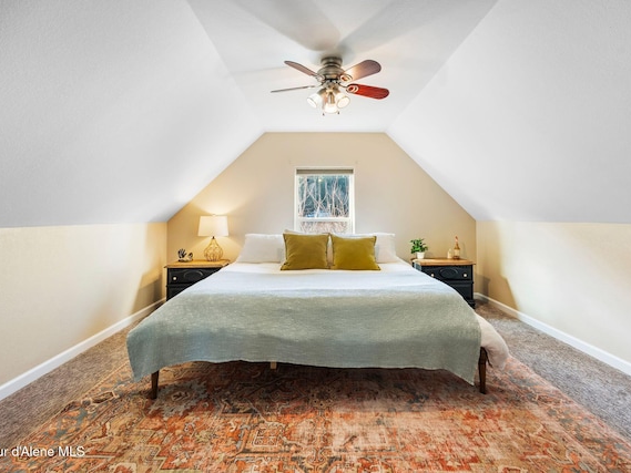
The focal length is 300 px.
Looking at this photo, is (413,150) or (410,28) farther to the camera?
(413,150)

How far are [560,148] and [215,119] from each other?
2892mm

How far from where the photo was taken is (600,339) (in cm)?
234

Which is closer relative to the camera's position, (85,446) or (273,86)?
(85,446)

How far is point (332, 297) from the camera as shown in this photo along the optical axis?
1973 mm

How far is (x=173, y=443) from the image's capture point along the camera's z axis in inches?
59.5

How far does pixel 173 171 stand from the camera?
310cm

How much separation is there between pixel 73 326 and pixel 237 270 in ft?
4.54

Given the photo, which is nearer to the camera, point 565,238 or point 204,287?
point 204,287

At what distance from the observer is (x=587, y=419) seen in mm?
1609

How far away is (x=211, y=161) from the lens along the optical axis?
3569mm

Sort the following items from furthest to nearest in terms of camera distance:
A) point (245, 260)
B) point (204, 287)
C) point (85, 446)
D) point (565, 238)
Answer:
point (245, 260) > point (565, 238) > point (204, 287) > point (85, 446)

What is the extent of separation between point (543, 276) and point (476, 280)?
1274 mm

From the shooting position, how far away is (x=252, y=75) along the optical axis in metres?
2.55

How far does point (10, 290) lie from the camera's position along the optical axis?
2052 millimetres

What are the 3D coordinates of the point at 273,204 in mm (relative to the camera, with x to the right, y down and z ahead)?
(-580, -449, 4178)

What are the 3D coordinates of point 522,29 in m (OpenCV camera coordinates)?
(1.18, -1.17, 1.65)

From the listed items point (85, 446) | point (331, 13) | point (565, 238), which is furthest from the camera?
point (565, 238)

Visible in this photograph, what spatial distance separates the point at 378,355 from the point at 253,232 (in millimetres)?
2771

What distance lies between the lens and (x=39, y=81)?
4.76 ft

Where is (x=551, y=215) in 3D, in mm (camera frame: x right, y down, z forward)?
(2250, -200, 2754)

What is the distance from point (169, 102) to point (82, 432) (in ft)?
7.03

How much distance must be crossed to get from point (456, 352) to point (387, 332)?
0.43 metres
